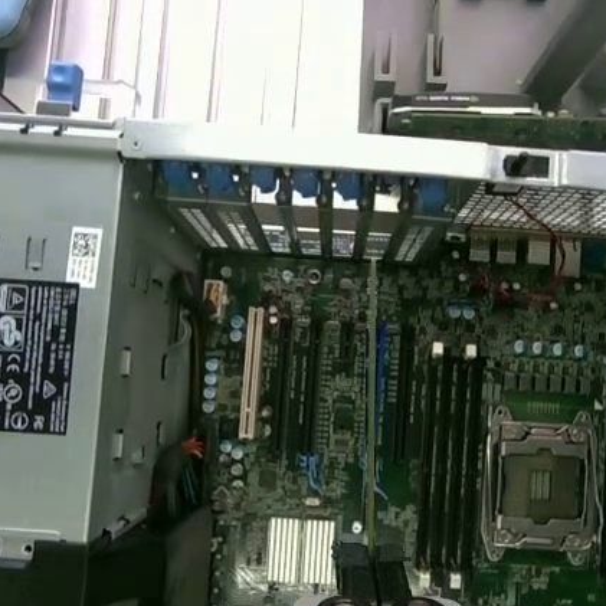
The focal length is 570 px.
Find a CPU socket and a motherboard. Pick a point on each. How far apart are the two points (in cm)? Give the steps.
CPU socket: pixel (541, 465), depth: about 37.8 cm
Motherboard: pixel (491, 419), depth: about 38.2 cm
Offset in the image plane: about 4.5 cm
Depth offset = 38.2 - 37.8 = 0.4 cm
Straight-line distance = sqrt(offset in the image plane^2 + depth offset^2) = sqrt(4.5^2 + 0.4^2) = 4.5 cm
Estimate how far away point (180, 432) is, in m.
0.359
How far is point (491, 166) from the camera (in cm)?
24.1
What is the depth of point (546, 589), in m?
0.375
